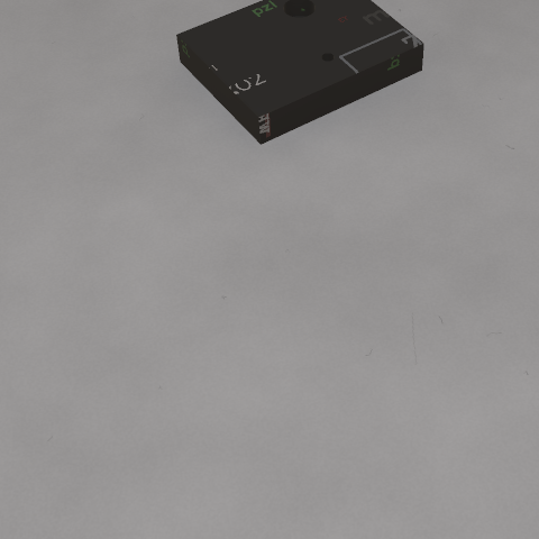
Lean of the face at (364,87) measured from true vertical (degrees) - 0 degrees
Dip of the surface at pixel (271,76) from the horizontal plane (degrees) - 0 degrees
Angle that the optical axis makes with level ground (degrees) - 49 degrees
